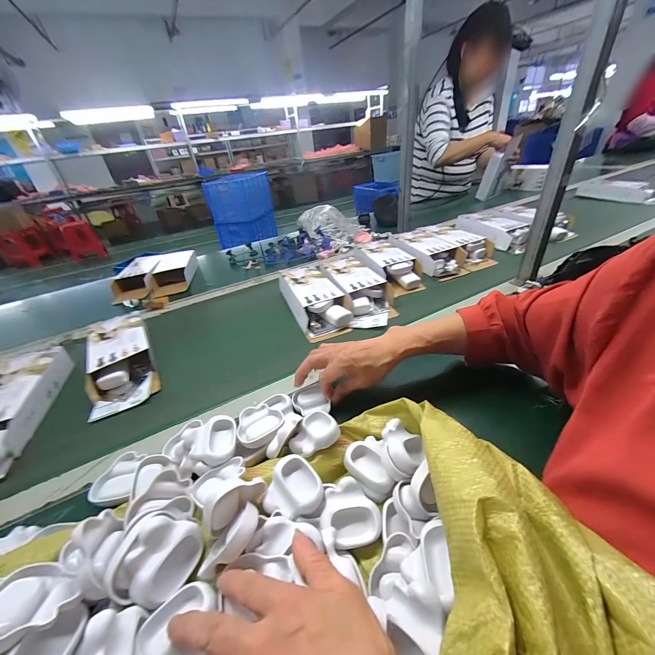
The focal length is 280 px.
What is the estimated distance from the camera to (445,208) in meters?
1.484

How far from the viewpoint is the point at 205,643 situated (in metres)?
0.181

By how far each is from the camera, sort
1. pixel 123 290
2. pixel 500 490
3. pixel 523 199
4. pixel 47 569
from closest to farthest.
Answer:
pixel 500 490 < pixel 47 569 < pixel 123 290 < pixel 523 199

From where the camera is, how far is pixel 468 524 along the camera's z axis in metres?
0.185

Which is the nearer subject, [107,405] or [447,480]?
[447,480]

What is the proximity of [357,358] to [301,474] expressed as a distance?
0.157 meters

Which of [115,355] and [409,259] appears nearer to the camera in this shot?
[115,355]

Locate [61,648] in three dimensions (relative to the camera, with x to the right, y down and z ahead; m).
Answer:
(-0.203, 0.246, 0.217)

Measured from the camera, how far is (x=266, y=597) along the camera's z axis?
0.190 m

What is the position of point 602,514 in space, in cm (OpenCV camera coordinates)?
(20.6, 14.0, 21.2)

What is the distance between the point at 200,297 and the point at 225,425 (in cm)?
48.6

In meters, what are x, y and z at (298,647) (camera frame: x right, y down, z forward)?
(-0.016, 0.180, 0.159)

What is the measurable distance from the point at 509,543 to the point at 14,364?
0.752 m

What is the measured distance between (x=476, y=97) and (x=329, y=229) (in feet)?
3.146

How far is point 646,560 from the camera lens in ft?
0.585

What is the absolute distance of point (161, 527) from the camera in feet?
0.833

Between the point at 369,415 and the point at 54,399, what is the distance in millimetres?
549

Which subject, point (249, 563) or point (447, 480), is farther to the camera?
point (249, 563)

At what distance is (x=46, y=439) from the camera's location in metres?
0.431

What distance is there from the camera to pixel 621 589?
0.150m

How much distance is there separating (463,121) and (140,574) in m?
1.683

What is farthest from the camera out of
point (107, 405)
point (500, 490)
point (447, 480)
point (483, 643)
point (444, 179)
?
point (444, 179)

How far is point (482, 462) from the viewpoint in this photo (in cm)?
22.3
